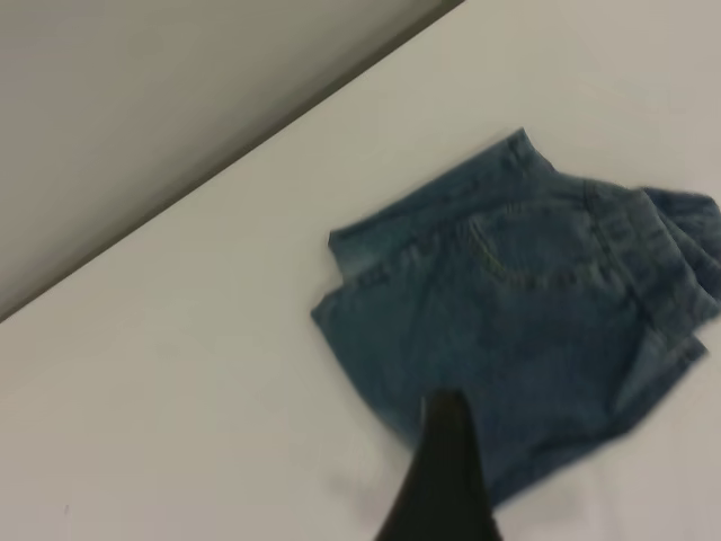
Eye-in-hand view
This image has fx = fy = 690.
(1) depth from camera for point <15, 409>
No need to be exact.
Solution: around 55 centimeters
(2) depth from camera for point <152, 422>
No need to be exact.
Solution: around 54 centimeters
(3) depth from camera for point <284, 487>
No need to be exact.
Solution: around 51 centimeters
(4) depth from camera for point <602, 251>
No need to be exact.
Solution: around 52 centimeters
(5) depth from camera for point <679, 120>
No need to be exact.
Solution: around 57 centimeters
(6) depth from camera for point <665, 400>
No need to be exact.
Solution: around 51 centimeters
